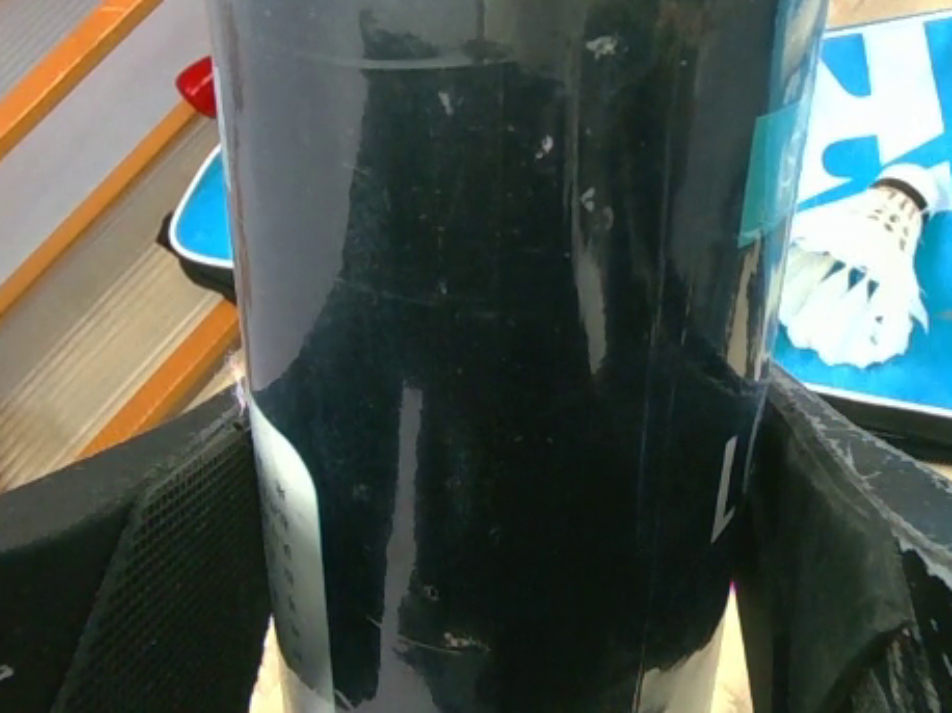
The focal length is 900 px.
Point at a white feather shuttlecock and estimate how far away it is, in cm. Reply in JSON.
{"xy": [851, 314], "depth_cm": 34.9}
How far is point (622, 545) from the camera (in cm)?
9.7
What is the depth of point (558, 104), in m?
0.076
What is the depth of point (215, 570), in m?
0.106
